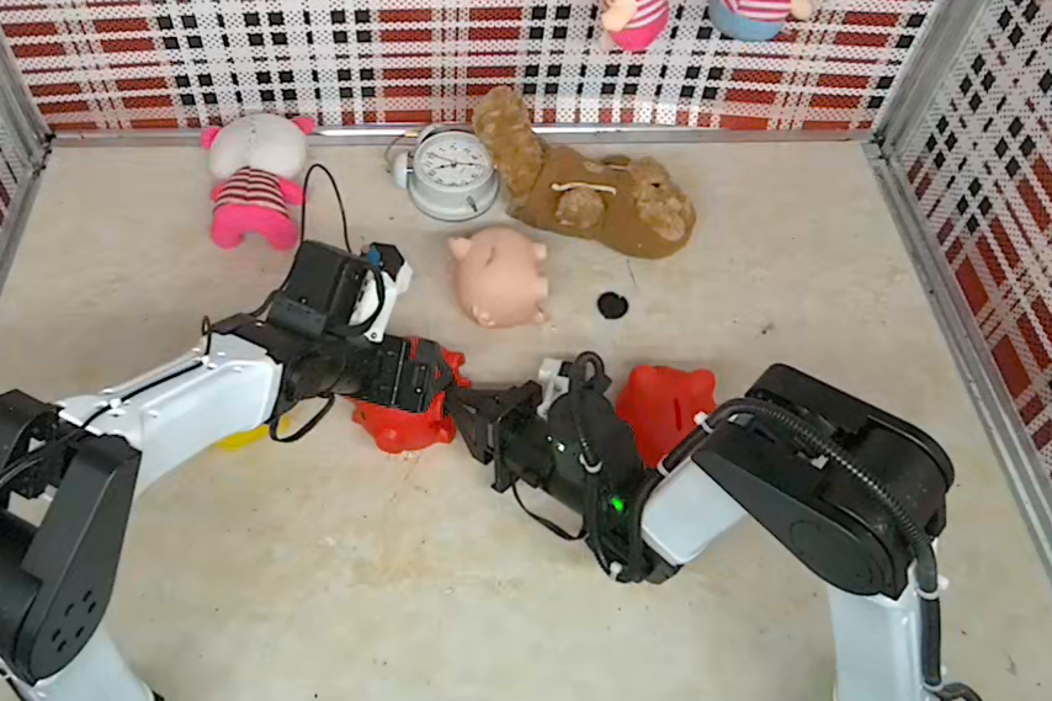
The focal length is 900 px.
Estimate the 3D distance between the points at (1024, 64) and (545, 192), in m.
0.549
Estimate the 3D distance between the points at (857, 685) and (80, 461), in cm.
53.7
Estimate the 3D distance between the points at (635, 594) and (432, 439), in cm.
23.9
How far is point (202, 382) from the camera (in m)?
0.594
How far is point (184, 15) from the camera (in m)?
1.140
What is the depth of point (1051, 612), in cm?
84.6
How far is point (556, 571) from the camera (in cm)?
86.5
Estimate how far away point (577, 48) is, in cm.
120.7
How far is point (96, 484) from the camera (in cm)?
47.0
